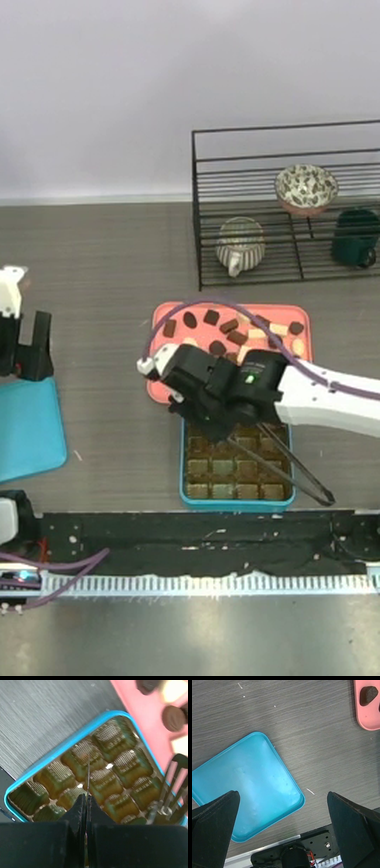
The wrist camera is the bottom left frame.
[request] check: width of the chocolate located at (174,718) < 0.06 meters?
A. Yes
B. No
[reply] A
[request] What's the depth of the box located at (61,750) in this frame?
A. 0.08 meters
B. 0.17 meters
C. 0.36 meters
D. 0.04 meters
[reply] B
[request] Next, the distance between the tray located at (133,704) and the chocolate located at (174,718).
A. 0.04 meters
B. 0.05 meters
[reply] B
